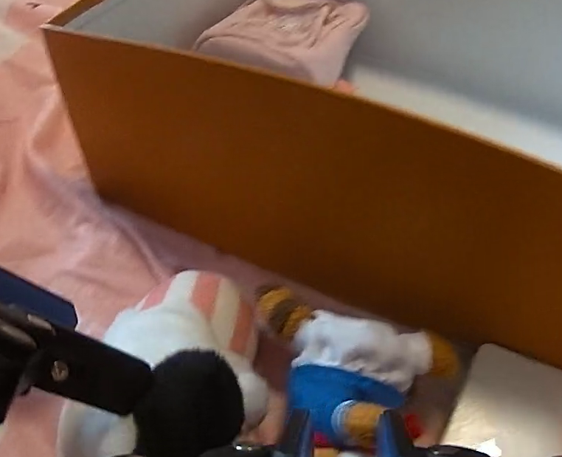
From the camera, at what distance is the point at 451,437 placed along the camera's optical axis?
0.198m

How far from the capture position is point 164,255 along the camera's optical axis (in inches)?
10.76

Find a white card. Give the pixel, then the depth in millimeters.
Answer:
(526, 393), 208 millimeters

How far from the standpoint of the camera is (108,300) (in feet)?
0.820

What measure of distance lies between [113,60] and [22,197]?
11.9 centimetres

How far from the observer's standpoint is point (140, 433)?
0.150 m

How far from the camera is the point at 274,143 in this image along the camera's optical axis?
0.213m

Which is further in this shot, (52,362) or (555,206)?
(555,206)

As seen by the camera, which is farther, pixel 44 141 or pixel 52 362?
pixel 44 141

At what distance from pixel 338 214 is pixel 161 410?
10.8 cm

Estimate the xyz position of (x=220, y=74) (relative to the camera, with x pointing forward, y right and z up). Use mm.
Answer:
(202, -23, 58)

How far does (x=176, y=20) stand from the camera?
332mm

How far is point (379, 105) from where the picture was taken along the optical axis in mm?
175

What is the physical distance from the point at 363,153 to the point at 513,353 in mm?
110

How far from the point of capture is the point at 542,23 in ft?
1.033

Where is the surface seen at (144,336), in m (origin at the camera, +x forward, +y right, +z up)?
(0.185, -0.048, -0.036)

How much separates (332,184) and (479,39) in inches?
8.32

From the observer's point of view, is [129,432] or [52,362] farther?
[129,432]
